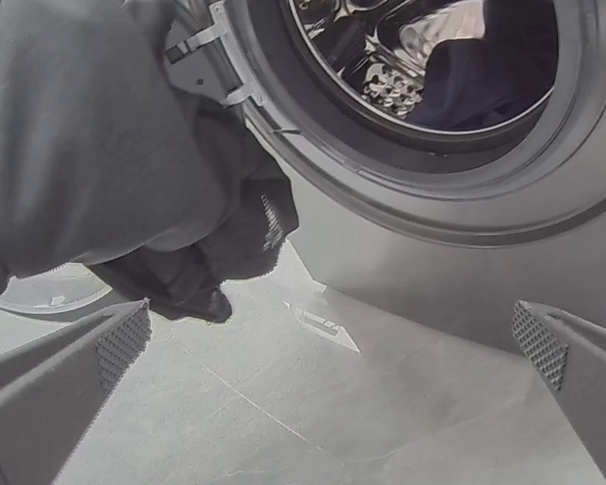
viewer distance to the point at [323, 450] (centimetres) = 48.5
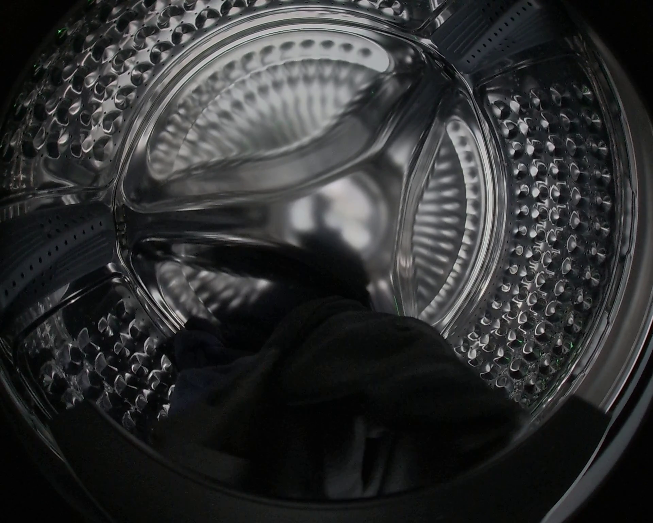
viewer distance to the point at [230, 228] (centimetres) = 14.4
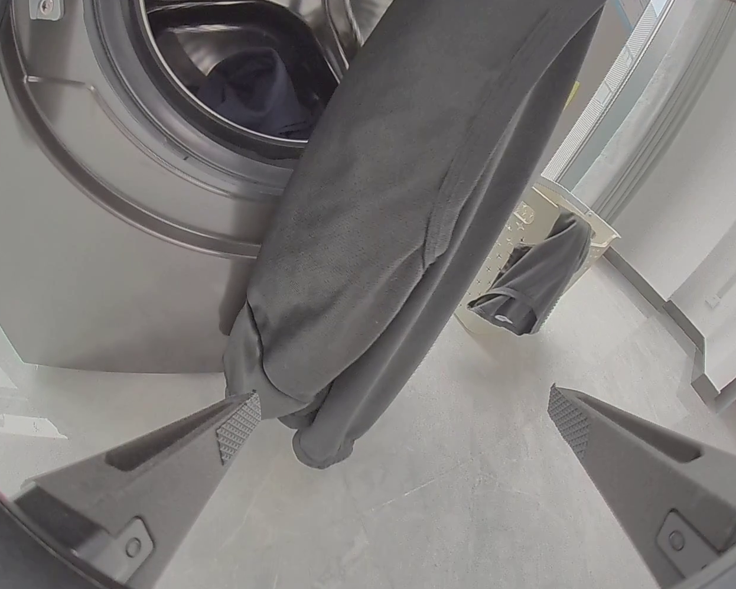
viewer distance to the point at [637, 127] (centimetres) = 111.5
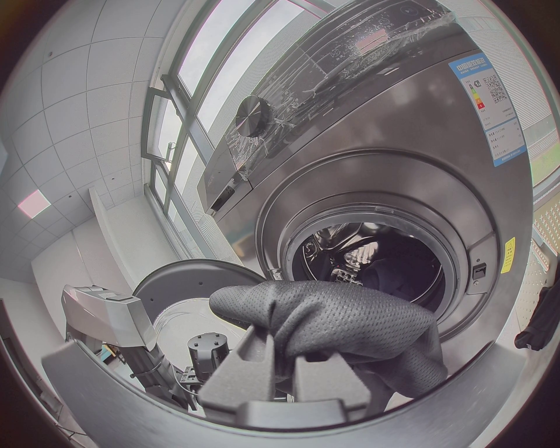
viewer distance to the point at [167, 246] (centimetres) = 286.2
